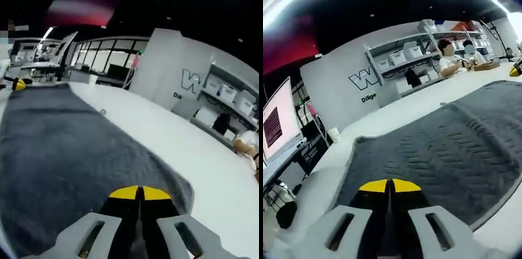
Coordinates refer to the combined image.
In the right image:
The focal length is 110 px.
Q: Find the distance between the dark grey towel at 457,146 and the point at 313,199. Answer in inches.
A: 13.2 in
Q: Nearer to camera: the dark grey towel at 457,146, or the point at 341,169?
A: the dark grey towel at 457,146
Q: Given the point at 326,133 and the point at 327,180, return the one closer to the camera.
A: the point at 327,180
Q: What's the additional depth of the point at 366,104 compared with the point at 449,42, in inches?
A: 60.4 in
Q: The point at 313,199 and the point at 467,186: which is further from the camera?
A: the point at 313,199
